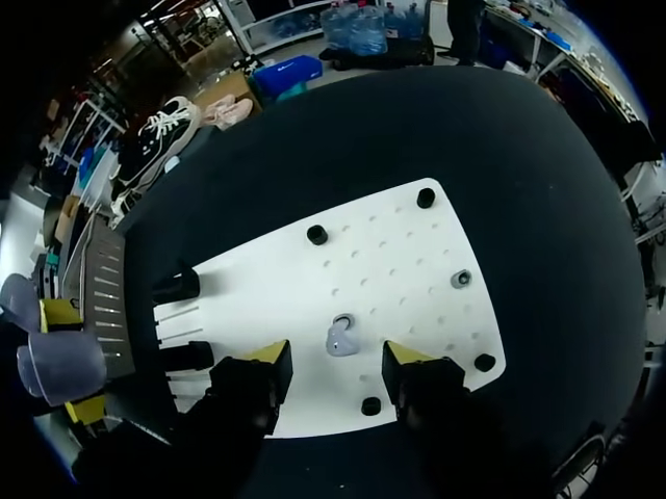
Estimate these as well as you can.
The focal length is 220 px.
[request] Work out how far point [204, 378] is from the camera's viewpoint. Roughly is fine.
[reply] 15 centimetres
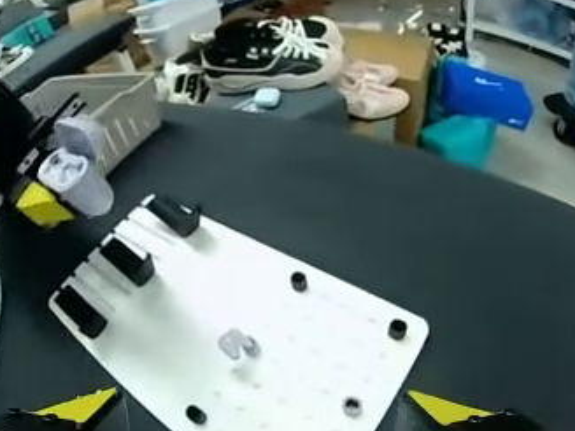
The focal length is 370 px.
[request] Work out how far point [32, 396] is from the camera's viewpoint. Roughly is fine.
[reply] 24 centimetres
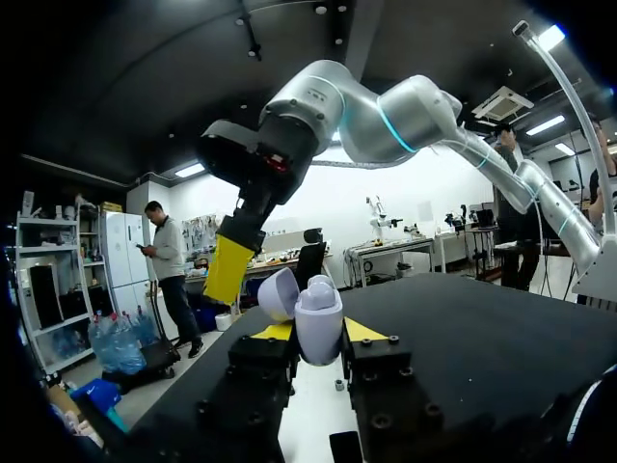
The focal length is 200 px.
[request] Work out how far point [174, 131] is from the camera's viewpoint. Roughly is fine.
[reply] 249 centimetres
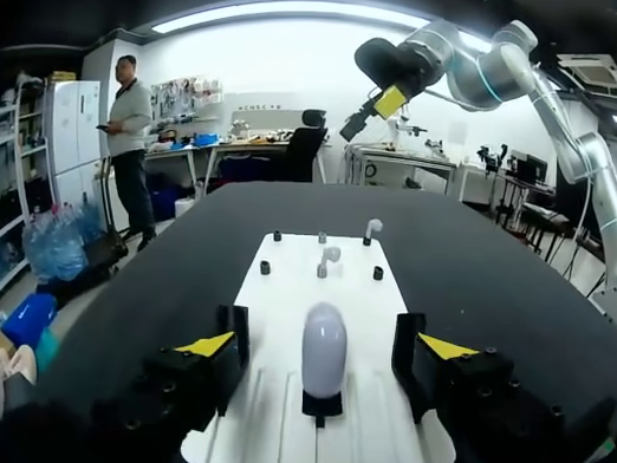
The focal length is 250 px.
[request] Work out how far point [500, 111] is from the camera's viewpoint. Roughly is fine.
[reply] 250 centimetres
